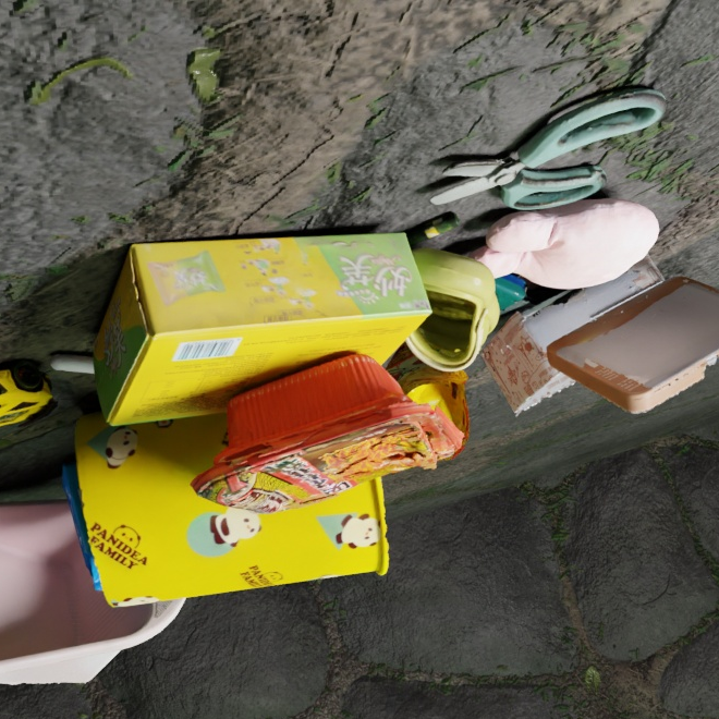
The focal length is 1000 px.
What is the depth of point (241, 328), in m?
0.696
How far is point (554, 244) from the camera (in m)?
0.803
